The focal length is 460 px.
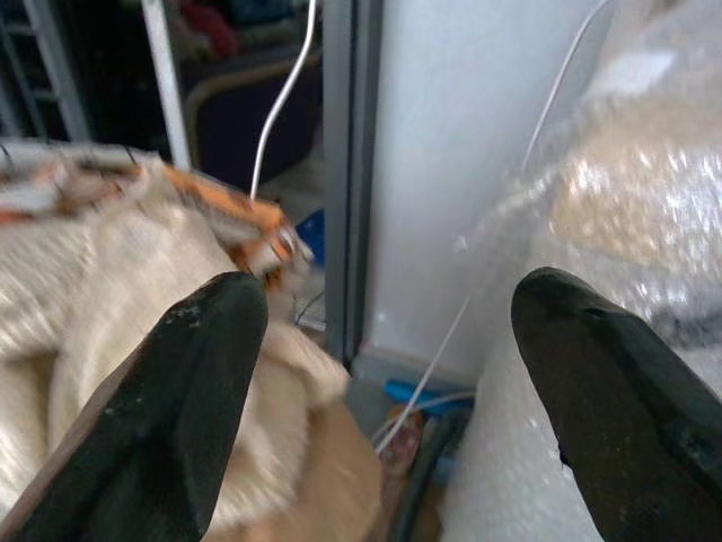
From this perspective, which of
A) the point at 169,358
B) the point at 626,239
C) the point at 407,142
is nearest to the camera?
the point at 169,358

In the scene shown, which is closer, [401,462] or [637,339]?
[637,339]

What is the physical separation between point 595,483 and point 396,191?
0.79 metres

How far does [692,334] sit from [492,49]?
1.932 ft

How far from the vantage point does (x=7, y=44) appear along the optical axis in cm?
97.5

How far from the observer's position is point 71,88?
95.4cm

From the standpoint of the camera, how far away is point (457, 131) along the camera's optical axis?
73.7 cm

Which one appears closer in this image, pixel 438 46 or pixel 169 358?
pixel 169 358

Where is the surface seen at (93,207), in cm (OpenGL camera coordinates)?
(-11.1, 2.5, -18.6)

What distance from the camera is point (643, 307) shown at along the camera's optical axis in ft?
0.58

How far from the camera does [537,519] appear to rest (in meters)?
0.24

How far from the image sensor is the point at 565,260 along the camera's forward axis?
0.629 ft

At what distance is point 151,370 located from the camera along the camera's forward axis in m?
0.06

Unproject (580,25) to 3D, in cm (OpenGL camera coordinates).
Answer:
(27.5, 30.8, -57.4)

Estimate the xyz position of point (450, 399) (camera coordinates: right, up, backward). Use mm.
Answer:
(177, -267, -929)

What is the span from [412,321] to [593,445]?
915 millimetres

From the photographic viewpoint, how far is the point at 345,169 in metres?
0.81

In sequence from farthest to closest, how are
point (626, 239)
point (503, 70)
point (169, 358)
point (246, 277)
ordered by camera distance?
point (503, 70) > point (626, 239) > point (246, 277) > point (169, 358)

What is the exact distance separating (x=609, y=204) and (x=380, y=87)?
64.0 cm

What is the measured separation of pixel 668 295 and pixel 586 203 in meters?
0.05

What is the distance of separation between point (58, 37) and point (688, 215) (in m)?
1.13

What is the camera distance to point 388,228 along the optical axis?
886 mm

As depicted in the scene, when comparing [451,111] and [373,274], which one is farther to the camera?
[373,274]
